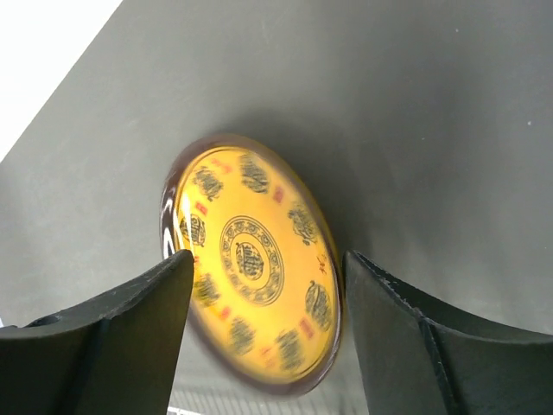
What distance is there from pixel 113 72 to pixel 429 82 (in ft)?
0.720

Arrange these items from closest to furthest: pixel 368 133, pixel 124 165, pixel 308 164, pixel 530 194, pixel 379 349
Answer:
pixel 379 349
pixel 530 194
pixel 368 133
pixel 308 164
pixel 124 165

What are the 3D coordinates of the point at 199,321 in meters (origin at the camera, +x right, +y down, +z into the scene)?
(-0.053, 0.076, 0.232)

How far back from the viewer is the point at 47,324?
0.070 metres

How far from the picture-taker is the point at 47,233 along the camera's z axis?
38.6 cm

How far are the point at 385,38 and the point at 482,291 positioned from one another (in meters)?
0.112

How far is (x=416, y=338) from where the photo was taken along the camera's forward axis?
7.5 cm

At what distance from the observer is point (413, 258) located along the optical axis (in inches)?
6.03

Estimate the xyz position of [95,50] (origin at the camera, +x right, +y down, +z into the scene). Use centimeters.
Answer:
(-13.7, -12.1, 25.4)

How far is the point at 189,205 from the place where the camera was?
21.2 cm

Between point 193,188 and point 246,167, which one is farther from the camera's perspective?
point 193,188

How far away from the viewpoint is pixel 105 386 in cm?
7.1

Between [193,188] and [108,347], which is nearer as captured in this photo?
[108,347]

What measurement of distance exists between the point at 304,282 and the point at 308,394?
0.282 ft

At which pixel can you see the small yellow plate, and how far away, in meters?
(251, 260), 0.194 meters

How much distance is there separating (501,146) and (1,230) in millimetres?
598

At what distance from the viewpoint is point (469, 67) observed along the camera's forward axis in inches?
4.90

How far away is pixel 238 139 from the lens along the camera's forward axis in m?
0.177
